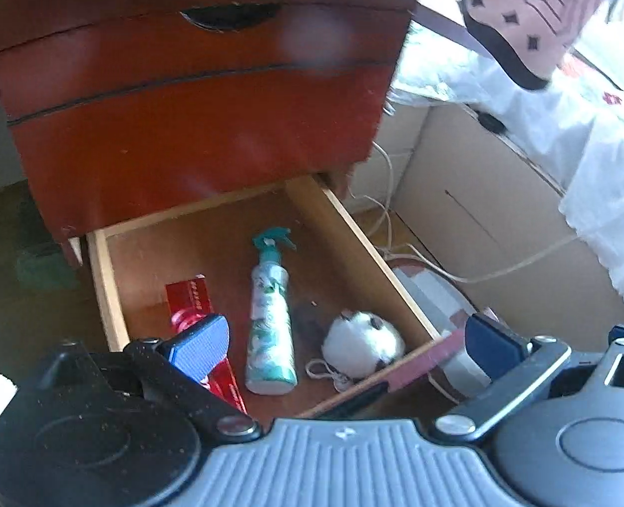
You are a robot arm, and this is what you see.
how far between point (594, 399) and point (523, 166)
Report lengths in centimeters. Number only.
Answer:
71.9
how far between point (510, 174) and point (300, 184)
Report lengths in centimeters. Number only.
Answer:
45.6
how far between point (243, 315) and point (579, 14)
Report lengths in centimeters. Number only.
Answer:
50.3
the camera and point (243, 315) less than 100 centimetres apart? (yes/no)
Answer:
Yes.
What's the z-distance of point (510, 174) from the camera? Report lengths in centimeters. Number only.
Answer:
68.0
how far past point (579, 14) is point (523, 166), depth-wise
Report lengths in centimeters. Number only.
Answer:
41.5
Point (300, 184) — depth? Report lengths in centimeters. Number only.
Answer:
52.3
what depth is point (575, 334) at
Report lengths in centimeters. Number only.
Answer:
61.8
